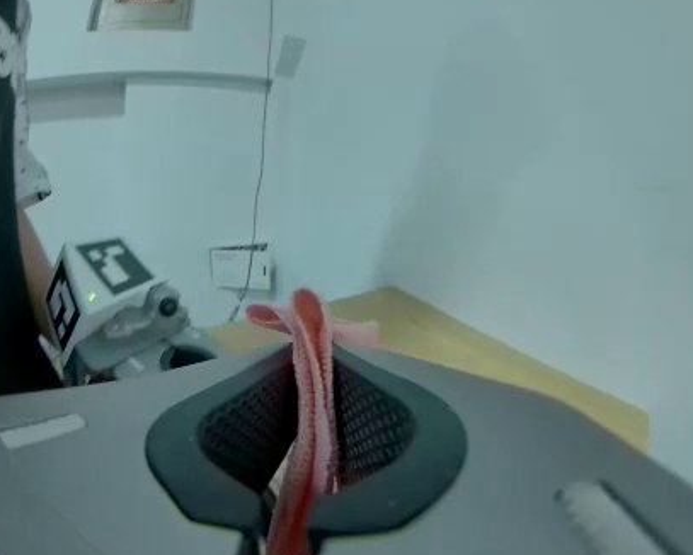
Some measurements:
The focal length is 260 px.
Prompt: Measure how far pixel (276,244) and the pink cloth at (312,399) are from each other. Answer in centimeters. Tell me briefly.
Response: A straight line from pixel (276,244) to the pink cloth at (312,399) would be 125.1 centimeters long.

Prompt: Find which of the pink cloth at (312,399) and pixel (516,290) lies farther from the camera. Tell me briefly.
Response: Of the two, the pink cloth at (312,399) and pixel (516,290), the farther is pixel (516,290).

Prompt: is pixel (271,276) behind pixel (377,421) depth-wise
Return a boolean.
Response: True

Prompt: Distance from camera to pixel (264,274): does it exceed 300 centimeters? Return a boolean.
Response: False

Prompt: Is the camera closer to pixel (414,257) than to pixel (276,244)? Return a boolean.
Response: True

Prompt: Estimate, in the real 3D scene, the distance from pixel (452,254) to pixel (264,274). Answer in centimeters. Tell me briefly.
Response: As the crow flies, pixel (452,254) to pixel (264,274) is 92.7 centimeters.

